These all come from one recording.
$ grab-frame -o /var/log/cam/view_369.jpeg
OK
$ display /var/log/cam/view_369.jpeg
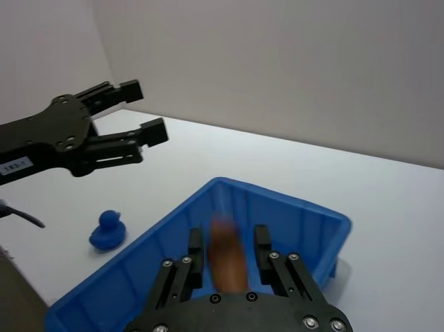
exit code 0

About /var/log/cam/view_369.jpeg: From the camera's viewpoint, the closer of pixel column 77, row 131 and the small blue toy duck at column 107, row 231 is pixel column 77, row 131.
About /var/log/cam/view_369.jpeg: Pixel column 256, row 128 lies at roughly 0.645 meters from the camera.
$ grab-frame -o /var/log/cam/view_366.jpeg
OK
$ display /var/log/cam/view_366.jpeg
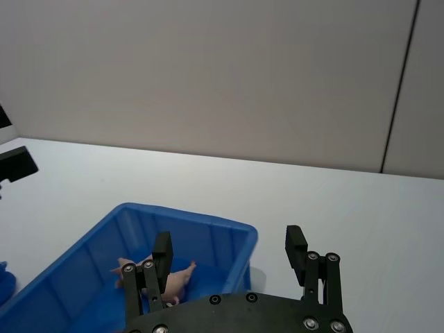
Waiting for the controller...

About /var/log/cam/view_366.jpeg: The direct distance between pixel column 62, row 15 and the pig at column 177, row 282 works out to 0.588 meters.
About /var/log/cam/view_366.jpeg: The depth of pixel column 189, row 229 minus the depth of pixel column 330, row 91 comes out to -0.139 meters.
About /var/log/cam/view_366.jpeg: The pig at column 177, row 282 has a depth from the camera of 0.283 meters.
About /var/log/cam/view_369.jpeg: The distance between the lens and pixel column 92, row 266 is 0.360 meters.
